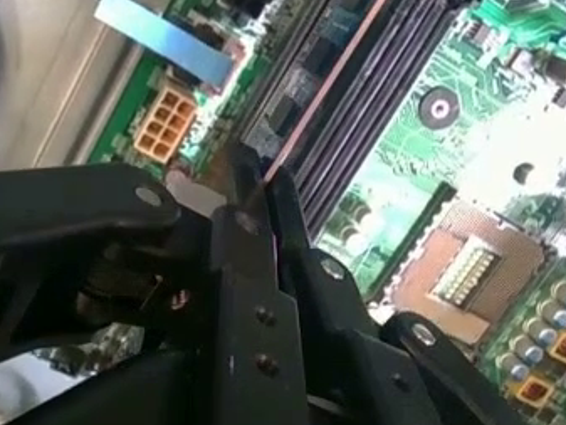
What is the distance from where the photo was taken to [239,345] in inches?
3.32

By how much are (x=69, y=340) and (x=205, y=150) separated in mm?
85

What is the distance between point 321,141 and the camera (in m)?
0.184

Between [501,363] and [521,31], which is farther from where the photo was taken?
[501,363]

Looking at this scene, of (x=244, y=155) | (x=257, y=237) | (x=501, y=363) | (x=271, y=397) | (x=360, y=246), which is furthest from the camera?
(x=501, y=363)

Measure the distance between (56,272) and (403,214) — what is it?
0.417 feet

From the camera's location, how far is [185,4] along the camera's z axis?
17.0 centimetres

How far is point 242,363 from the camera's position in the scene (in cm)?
8.1

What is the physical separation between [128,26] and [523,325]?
0.155 meters

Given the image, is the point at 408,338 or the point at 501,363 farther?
the point at 501,363

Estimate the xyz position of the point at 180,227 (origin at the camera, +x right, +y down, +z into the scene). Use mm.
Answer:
(-18, 3, 115)

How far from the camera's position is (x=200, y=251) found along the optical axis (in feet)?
0.378

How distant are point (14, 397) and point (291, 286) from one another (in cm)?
13.5

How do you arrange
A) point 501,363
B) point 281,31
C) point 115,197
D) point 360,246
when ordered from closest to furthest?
1. point 115,197
2. point 281,31
3. point 360,246
4. point 501,363

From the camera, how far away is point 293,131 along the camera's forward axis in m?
0.180

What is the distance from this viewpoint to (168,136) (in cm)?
17.3

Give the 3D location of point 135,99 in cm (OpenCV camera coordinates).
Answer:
(-4.0, -3.0, 17.6)

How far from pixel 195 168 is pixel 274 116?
1.00 inches

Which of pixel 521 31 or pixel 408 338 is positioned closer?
pixel 408 338

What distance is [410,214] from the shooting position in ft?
0.663

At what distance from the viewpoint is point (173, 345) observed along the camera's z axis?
103mm

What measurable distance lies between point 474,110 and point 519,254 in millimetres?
49

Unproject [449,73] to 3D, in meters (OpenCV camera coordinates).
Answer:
(0.046, -0.039, 0.189)
